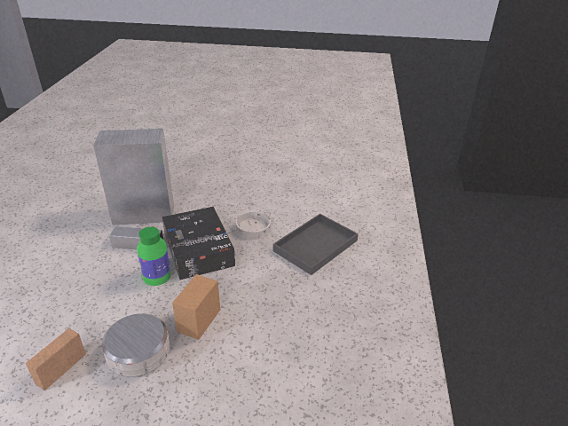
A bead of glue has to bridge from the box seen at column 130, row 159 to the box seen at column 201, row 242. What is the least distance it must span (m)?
0.033 meters
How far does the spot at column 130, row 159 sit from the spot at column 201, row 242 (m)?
0.191 meters
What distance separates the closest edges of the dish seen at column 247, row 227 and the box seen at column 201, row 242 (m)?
0.030 meters
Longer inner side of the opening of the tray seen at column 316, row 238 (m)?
0.122 meters
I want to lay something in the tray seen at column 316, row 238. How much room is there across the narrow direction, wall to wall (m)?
0.083 meters
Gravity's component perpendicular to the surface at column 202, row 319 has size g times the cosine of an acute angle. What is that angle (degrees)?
90 degrees
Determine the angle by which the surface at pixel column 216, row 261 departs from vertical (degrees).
0 degrees
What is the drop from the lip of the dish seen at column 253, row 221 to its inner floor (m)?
0.015 meters
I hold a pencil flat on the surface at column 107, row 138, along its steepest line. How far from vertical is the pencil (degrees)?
90 degrees
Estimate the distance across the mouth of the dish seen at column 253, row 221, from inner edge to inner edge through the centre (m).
0.060 meters
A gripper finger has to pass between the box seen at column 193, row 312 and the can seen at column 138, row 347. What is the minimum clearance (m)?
0.016 meters
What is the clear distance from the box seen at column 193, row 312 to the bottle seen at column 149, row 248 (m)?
0.076 meters
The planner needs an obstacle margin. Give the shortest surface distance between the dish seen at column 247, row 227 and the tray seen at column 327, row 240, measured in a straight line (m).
0.038 meters
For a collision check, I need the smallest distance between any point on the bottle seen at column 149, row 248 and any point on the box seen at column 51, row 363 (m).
0.145 meters
